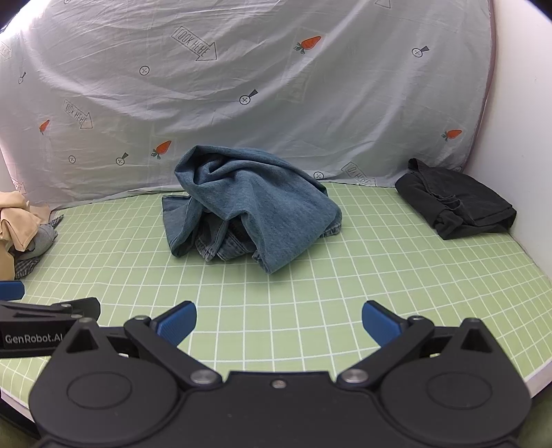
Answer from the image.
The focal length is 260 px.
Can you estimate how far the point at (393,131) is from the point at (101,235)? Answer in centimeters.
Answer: 83.6 centimeters
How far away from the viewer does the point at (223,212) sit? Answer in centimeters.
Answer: 40.9 centimeters
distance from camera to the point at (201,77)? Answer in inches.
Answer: 21.8 inches
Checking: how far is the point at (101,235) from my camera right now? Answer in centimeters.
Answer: 54.2 centimeters
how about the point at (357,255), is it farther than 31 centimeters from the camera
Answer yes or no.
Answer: yes
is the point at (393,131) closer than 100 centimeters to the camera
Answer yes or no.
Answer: yes
